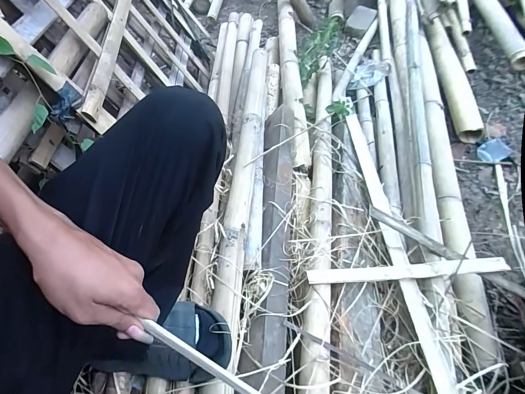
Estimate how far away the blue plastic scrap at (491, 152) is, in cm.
111.4
